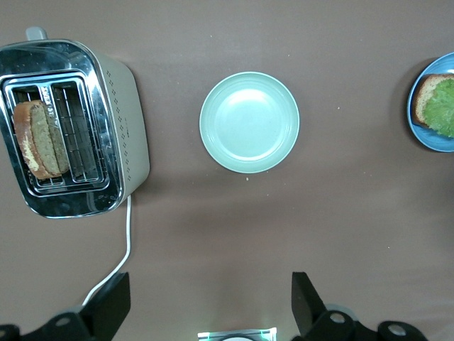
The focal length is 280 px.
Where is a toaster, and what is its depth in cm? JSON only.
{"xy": [87, 90], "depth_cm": 37.0}
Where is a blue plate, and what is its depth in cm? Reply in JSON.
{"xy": [250, 115], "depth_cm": 55.8}
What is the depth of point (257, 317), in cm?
67.8
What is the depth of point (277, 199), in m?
0.609
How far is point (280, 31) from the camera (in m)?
0.531
